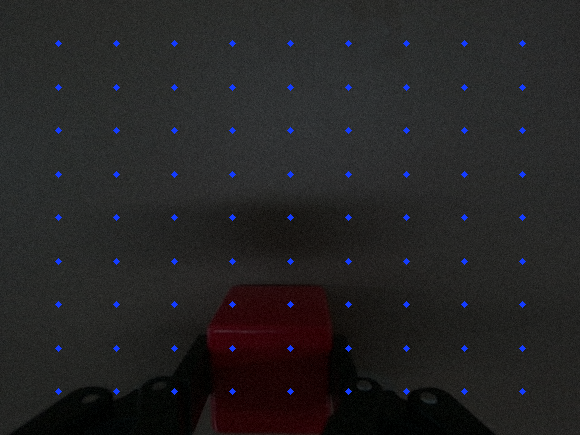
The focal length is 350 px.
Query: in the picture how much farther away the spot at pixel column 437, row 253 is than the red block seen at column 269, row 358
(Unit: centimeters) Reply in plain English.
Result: Depth difference is 3.8 centimetres.
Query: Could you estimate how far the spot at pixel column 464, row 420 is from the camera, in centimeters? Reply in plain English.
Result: It's about 9.6 centimetres away.
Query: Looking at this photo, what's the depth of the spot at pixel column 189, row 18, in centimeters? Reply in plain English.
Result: 16.2 centimetres.
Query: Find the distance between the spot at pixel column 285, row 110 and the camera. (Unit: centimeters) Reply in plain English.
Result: Close to 16.8 centimetres.
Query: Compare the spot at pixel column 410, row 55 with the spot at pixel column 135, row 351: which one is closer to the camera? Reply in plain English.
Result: The spot at pixel column 410, row 55 is closer.
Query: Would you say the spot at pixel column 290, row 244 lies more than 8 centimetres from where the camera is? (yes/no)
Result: yes
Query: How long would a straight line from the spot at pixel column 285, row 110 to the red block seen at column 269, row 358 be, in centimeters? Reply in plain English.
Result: That's roughly 11.2 centimetres.
